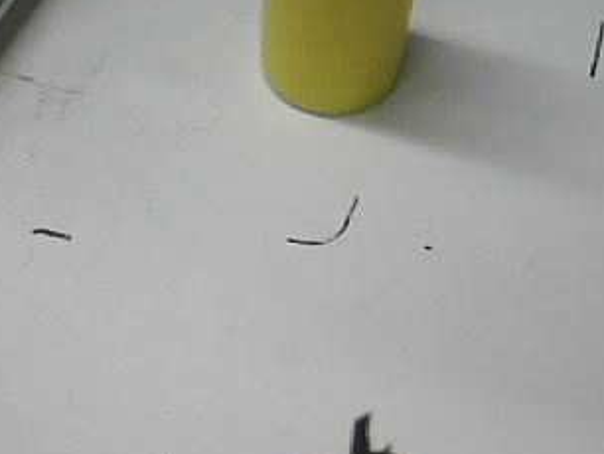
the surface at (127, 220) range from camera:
39 centimeters
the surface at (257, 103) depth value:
43 centimeters
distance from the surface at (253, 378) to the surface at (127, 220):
9 centimeters
